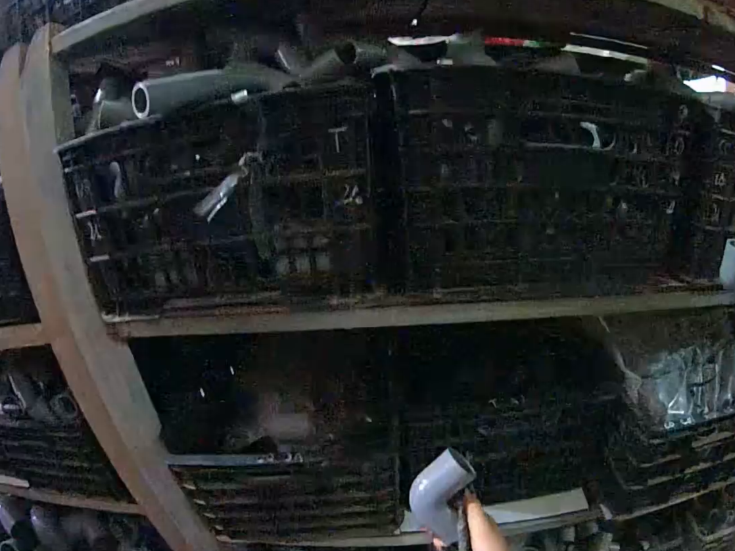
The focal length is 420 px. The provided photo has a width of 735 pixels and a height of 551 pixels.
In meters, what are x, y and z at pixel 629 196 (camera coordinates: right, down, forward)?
(0.242, -0.079, 0.328)

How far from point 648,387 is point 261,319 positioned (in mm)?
511

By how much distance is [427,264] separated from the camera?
13.99 inches

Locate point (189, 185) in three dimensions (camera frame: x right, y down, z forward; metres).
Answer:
(-0.151, -0.078, 0.326)

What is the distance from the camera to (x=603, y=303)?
366mm

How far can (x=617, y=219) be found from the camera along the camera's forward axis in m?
0.336

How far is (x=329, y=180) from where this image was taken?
13.08 inches

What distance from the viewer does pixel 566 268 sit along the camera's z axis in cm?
35.3

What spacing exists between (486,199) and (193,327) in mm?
316

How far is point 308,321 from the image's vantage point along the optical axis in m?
0.392

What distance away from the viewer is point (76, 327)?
1.348ft

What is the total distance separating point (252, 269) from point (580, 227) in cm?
29.6

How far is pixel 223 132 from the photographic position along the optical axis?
310mm

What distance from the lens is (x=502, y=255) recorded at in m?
0.352

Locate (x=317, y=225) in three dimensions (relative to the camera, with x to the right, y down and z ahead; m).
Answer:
(-0.042, -0.041, 0.343)

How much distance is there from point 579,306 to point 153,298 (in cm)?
41.8
